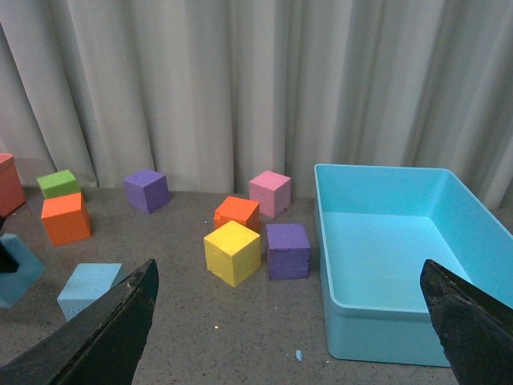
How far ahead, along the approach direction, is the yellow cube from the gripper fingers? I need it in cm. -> 27.5 cm
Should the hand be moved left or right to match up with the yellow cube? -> Left
